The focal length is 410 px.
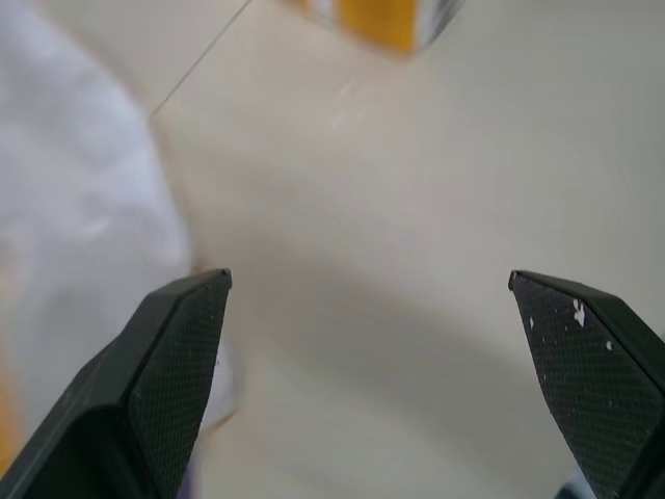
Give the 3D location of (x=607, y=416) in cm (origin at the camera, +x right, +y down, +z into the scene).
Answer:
(4.6, 2.8, 6.8)

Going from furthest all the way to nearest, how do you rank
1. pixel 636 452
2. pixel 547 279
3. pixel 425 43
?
pixel 425 43, pixel 547 279, pixel 636 452

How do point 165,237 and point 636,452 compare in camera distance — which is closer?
point 636,452

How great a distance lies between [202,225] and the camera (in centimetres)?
30.4

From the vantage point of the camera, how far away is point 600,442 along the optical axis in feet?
0.230

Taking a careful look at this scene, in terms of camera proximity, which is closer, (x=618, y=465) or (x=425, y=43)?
(x=618, y=465)

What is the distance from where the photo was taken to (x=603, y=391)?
0.227 ft

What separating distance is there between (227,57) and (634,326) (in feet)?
1.139

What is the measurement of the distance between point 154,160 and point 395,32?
20.7 centimetres

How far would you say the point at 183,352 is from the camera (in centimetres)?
7.3

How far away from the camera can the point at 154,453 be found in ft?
0.205

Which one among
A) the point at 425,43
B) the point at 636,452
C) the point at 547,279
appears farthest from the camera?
the point at 425,43

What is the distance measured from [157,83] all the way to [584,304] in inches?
14.15

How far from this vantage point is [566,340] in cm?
8.0

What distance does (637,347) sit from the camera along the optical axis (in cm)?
6.4

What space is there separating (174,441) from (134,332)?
2.0 centimetres

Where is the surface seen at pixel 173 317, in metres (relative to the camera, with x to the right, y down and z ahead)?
(-0.028, 0.012, 0.071)

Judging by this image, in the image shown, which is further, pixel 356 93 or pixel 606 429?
pixel 356 93

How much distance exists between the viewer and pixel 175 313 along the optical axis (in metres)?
0.072

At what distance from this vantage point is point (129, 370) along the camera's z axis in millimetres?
60

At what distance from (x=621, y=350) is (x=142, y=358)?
7.5cm

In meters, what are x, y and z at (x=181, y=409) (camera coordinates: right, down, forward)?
(-0.026, 0.028, 0.071)
